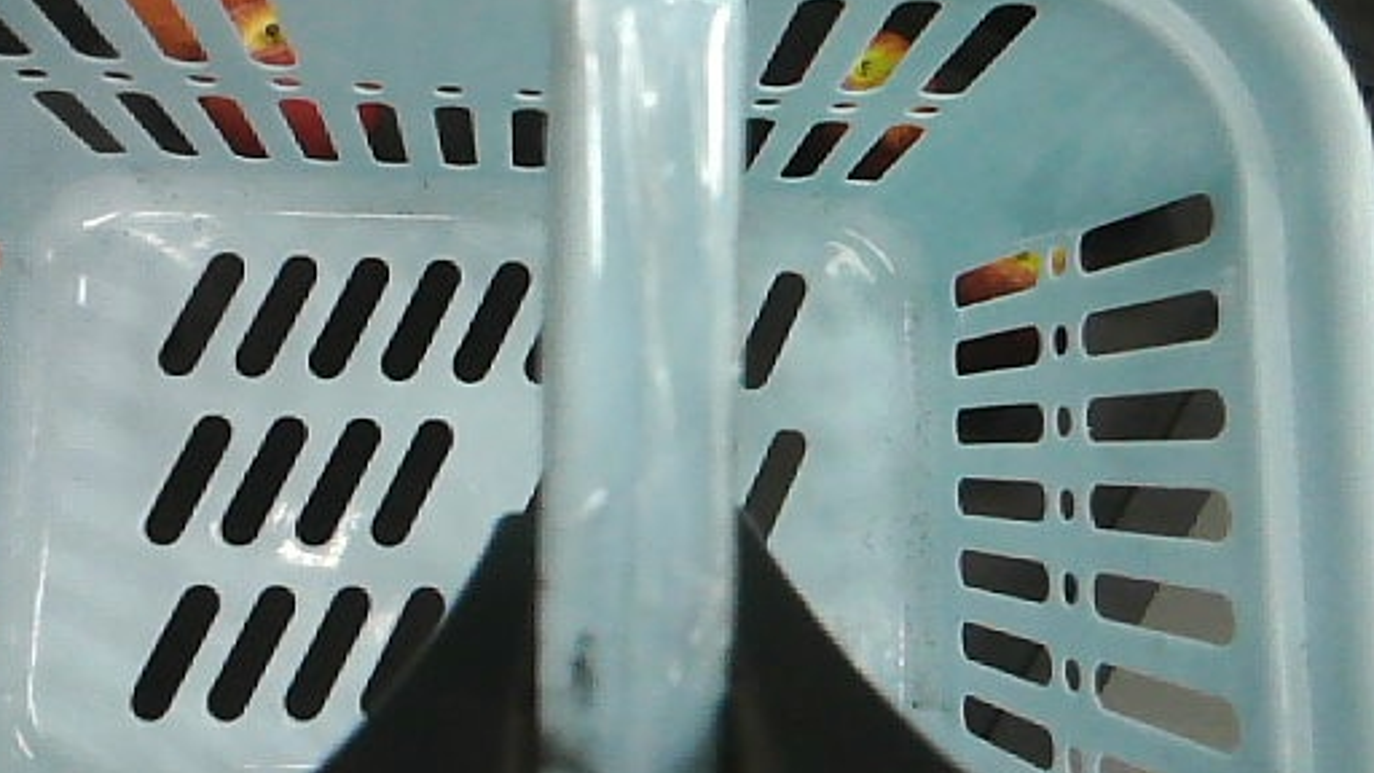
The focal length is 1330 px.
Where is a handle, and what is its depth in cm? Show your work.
Pixel: (637, 522)
Edge pixels: (550, 320), (733, 324)
Span in pixels = sqrt((733 - 550)^2 + (324 - 320)^2) = 183 px
Actual span: about 1.2 cm
Depth = focal length * actual span / span in pixels = 1330 * 1.2 / 183 = 8.7 cm
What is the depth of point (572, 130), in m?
0.092
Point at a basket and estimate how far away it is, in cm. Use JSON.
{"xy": [165, 323], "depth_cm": 33.1}
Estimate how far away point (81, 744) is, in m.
0.314
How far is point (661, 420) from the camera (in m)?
0.088
